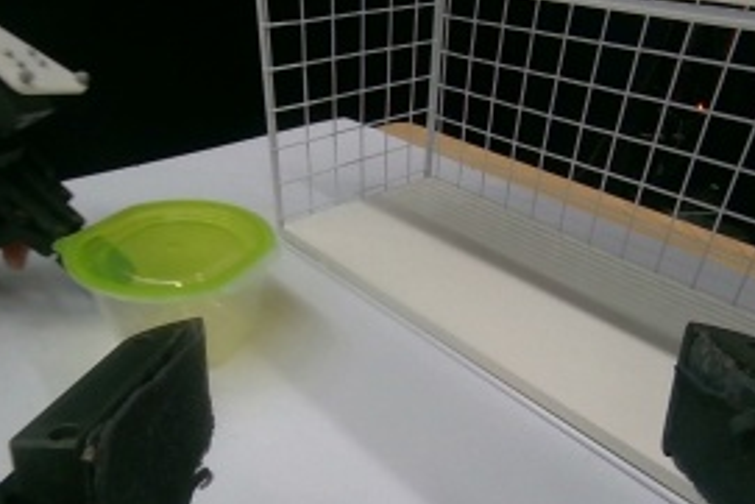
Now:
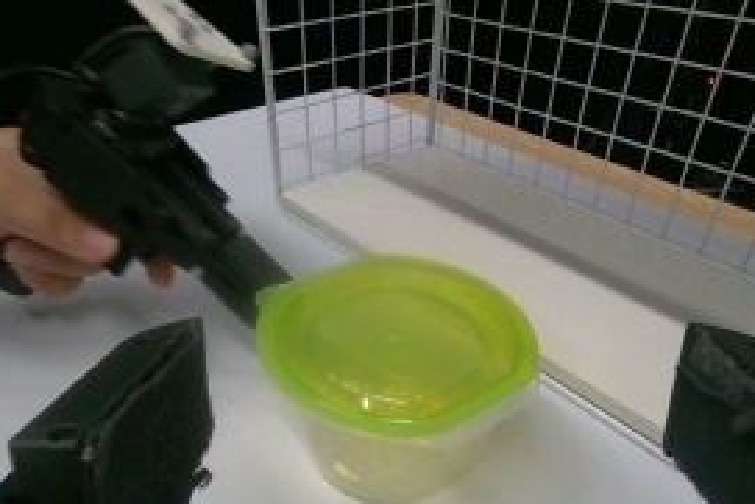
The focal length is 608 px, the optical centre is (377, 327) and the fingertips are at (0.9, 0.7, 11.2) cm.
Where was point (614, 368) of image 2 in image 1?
[608, 402]
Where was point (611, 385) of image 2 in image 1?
[606, 419]
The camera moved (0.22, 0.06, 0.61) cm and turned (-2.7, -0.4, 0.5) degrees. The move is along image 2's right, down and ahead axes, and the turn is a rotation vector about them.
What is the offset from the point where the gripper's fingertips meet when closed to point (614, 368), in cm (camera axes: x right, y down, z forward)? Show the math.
In image 1: (608, 402)
Lens distortion: small
Without the rotation = (608, 402) rotated by (2.7, 0.4, -0.5) degrees = (612, 371)
Disparity in y = 371 − 368 = 3 px, too small to triangulate
Depth ≈ 29.0 cm
Right of the camera = (x − centre x) × depth / focal length = (614 − 377) × 29.0 / 608 = 11.3 cm
Down from the camera = (y − centre y) × depth / focal length = (368 − 327) × 29.0 / 608 = 2.0 cm
Offset = (right, down, depth) − fingertips = (11.3, 2.0, 29.0) − (0.9, 0.7, 11.2) = (10.4, 1.3, 17.8) cm
Between the fingers? no
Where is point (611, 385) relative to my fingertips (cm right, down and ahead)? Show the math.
In image 1: (606, 419)
Lens distortion: small
Without the rotation = (606, 419) rotated by (2.7, 0.4, -0.5) degrees = (610, 388)
Disparity in y = 388 − 385 = 3 px, too small to triangulate
Depth ≈ 28.0 cm
Right of the camera = (x − centre x) × depth / focal length = (611 − 377) × 28.0 / 608 = 10.8 cm
Down from the camera = (y − centre y) × depth / focal length = (385 − 327) × 28.0 / 608 = 2.7 cm
Offset = (right, down, depth) − fingertips = (10.8, 2.7, 28.0) − (0.9, 0.7, 11.2) = (9.9, 2.0, 16.8) cm
Between the fingers? no
